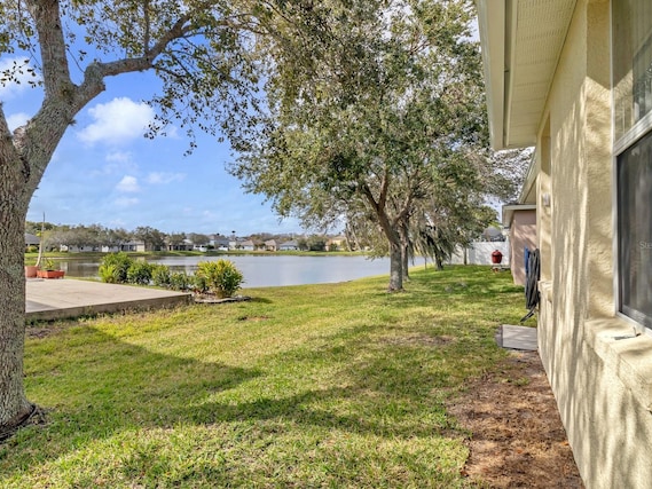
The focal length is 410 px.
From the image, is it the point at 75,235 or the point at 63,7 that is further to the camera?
the point at 75,235

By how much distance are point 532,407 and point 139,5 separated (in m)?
6.15

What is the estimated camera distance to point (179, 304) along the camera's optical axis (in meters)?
10.1

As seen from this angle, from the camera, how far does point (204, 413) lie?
3.51 m

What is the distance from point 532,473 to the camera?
2570mm

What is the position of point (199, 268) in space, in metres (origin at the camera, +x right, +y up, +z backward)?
(-3.58, -0.68, -11.70)

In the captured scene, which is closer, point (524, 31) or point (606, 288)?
point (606, 288)

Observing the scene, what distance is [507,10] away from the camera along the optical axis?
2.69 metres

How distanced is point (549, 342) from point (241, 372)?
325 cm

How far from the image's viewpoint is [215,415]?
137 inches

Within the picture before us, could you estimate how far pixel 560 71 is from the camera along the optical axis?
338 cm

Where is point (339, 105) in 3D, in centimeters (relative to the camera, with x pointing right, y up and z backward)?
(20, 204, -611)

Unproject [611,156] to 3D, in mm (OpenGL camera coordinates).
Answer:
(1490, 461, -2204)

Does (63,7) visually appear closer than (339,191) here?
Yes

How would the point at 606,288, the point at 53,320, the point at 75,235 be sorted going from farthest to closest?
the point at 75,235 → the point at 53,320 → the point at 606,288

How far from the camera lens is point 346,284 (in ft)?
56.9

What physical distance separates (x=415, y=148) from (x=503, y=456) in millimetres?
7181

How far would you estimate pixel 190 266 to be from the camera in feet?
74.5

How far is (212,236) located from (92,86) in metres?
75.8

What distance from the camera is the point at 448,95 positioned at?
9.79m

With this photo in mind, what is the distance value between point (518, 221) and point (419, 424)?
12.3 metres

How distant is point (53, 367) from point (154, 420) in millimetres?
2852

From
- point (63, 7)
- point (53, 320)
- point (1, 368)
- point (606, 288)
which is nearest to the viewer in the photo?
point (606, 288)
